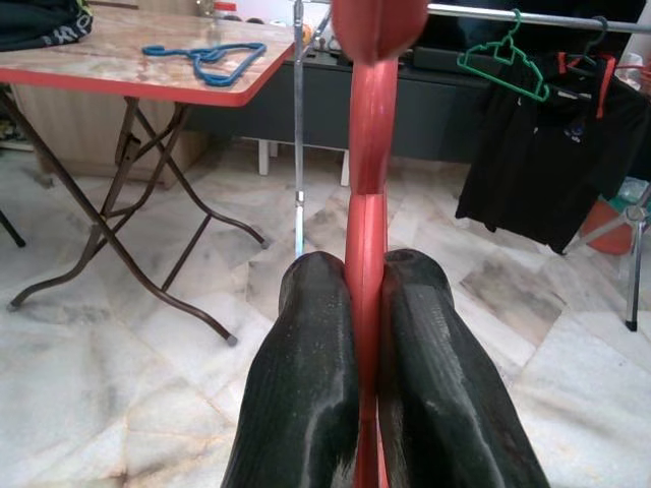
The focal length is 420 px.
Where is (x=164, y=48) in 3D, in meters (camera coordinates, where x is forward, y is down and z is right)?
(0.756, -0.359, -0.310)

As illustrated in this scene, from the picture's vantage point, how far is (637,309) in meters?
1.269

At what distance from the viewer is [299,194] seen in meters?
1.136

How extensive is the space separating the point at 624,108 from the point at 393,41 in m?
1.161

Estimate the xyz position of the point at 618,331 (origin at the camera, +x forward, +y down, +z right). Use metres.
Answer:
(1.262, 0.283, 0.894)

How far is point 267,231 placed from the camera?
153.4 cm

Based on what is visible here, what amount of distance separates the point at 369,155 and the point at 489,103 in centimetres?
127.6

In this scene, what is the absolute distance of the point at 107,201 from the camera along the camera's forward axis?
0.914 meters

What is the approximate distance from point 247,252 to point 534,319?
95.5 cm

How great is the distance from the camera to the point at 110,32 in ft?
2.747

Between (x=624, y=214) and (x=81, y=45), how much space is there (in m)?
1.539

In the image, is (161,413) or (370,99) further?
(161,413)

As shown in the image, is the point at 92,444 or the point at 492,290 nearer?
the point at 92,444

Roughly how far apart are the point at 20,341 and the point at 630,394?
61.45 inches

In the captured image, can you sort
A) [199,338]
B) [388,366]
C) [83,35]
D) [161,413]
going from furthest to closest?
1. [199,338]
2. [161,413]
3. [83,35]
4. [388,366]

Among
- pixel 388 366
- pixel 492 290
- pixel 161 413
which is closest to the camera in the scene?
pixel 388 366

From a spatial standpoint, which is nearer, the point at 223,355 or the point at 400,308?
the point at 400,308

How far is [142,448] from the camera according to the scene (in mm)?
831

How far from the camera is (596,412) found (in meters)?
1.010

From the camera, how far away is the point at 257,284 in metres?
1.286

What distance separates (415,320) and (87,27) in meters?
0.910

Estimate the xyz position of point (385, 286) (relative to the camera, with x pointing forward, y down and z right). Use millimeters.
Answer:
(82, 9, 11)

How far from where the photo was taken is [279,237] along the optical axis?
1.511 metres
